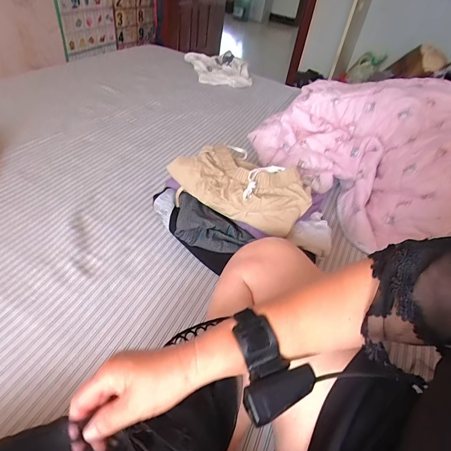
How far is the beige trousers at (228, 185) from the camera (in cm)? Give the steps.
Endpoints: (175, 158), (303, 214)
Actual size: about 28.1 cm
Size in pixels = sqrt((303 - 175)^2 + (214 - 158)^2) = 140 px
Focal length: about 320 px
Depth = focal length * actual size / size in pixels = 320 * 28.1 / 140 = 64.2 cm
